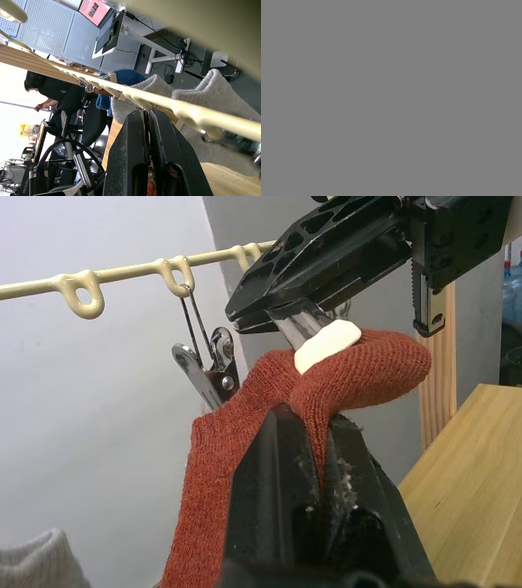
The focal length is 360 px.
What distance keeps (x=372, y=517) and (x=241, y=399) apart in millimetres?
68

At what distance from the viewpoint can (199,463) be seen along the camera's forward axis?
0.377ft

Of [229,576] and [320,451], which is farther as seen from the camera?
[320,451]

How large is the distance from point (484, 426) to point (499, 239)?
31.2 cm

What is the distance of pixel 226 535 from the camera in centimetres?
6.2

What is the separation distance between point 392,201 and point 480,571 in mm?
247

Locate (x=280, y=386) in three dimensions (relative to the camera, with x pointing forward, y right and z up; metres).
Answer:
(0.110, 0.006, 0.002)

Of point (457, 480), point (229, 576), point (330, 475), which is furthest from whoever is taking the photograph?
point (457, 480)

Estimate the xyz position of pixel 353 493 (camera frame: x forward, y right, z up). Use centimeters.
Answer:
(6.3, 1.6, -1.8)

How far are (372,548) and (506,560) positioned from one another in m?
0.254

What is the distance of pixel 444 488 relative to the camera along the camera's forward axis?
0.302 meters

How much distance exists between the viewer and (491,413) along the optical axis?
0.395 metres

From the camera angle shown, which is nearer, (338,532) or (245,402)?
(338,532)

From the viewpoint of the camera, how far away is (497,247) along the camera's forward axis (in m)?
0.122

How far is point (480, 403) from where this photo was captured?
0.417 meters

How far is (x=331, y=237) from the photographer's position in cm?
11.8

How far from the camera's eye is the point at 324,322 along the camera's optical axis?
4.34 inches

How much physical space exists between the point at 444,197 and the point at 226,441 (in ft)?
0.325

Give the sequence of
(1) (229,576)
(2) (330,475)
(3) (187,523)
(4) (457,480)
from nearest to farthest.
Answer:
(1) (229,576) → (2) (330,475) → (3) (187,523) → (4) (457,480)

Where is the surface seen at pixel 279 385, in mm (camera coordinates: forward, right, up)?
(111, 6, 2)

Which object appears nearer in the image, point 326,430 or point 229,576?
point 229,576

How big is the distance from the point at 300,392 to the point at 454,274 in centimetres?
8.3

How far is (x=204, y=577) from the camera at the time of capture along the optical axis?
0.311 feet
